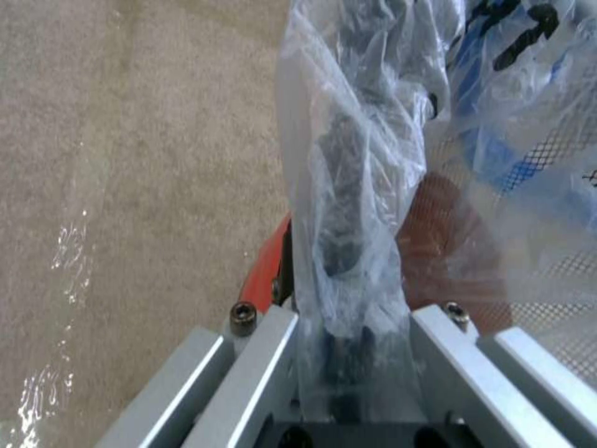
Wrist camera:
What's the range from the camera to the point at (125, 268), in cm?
About 41.2 centimeters.

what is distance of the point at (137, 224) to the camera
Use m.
About 0.441 meters.

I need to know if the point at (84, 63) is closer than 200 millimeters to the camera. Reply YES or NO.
NO.

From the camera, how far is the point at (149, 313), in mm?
About 405 millimeters.

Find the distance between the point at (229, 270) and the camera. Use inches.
About 18.9 inches.

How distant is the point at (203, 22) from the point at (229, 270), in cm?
About 43.6 centimeters.

